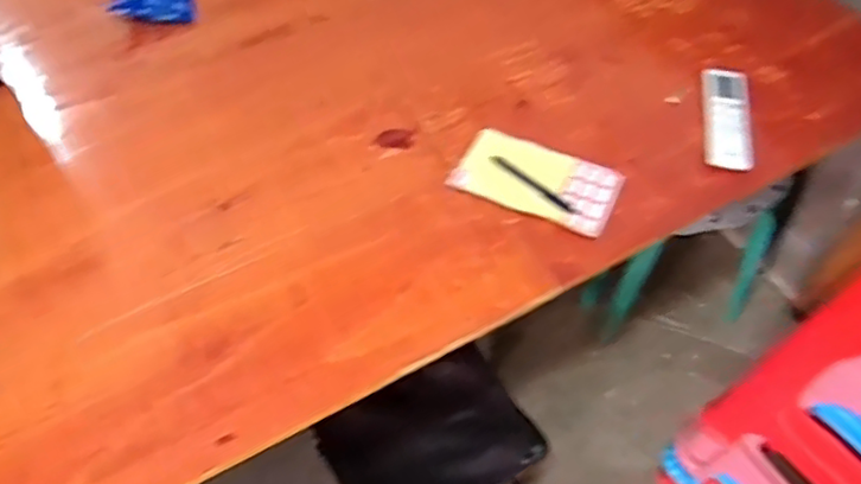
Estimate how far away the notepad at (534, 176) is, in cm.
94.3
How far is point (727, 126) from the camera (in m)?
0.952
